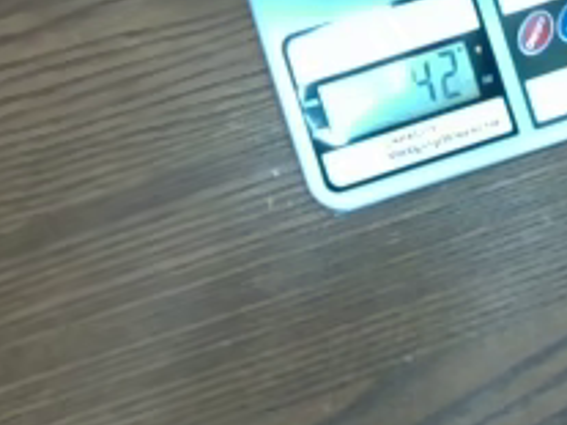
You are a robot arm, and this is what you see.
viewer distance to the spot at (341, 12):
30 centimeters.
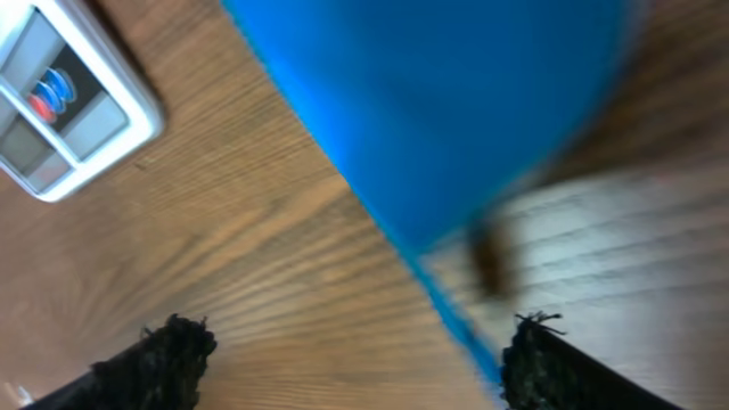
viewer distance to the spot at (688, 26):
9 centimeters.
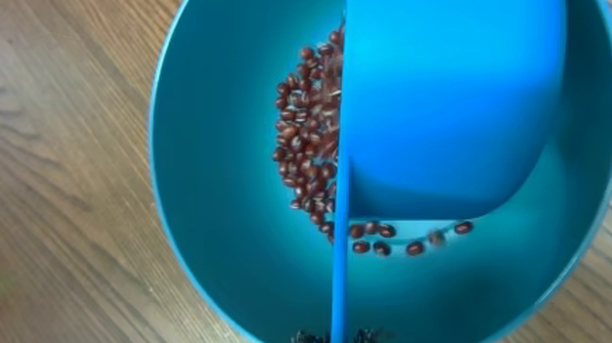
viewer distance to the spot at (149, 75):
33 centimeters.
